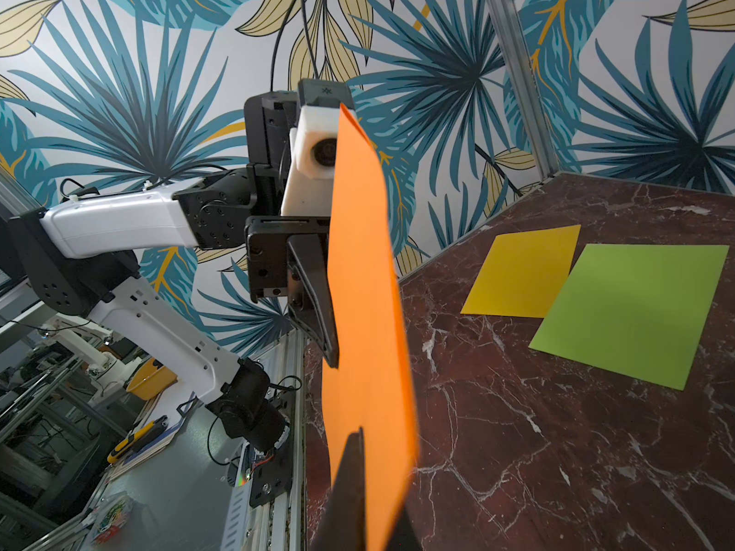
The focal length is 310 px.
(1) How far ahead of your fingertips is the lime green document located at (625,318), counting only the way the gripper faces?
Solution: 10.0 inches or so.
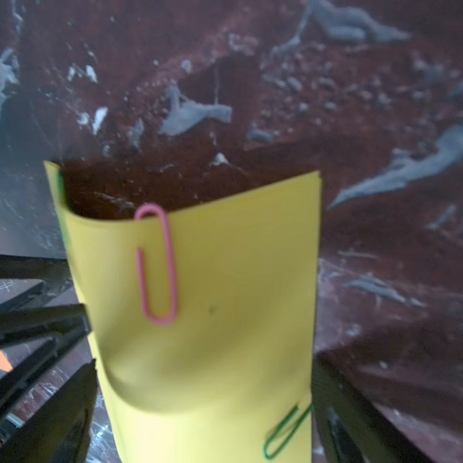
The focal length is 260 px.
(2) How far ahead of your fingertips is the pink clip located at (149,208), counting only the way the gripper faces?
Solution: 1.3 inches or so.
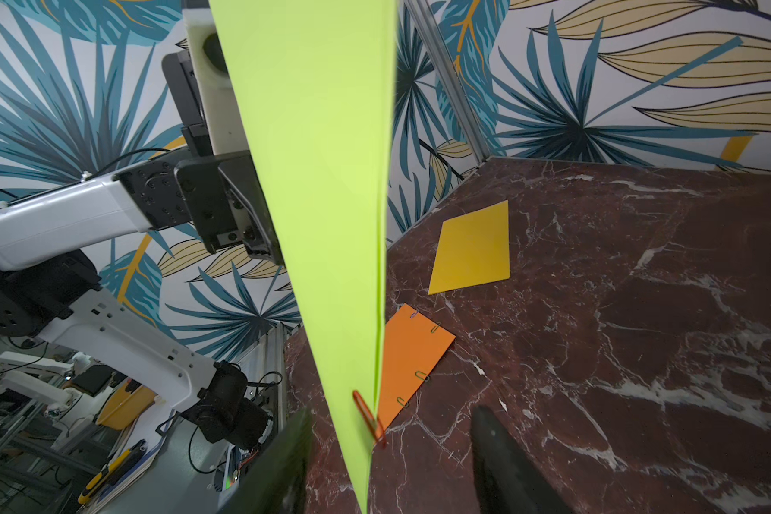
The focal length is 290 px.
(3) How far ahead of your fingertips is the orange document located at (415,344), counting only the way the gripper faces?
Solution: 12.0 inches or so.
